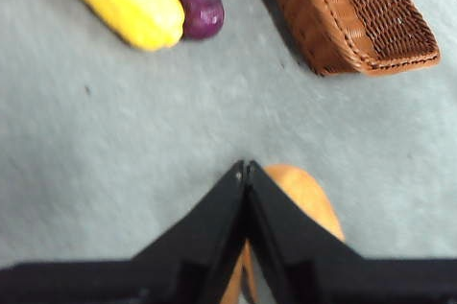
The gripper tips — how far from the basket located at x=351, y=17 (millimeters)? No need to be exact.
419 millimeters
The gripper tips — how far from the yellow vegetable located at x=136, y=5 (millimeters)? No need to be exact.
178 millimeters
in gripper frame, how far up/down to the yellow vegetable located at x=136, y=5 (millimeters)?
24 millimeters up
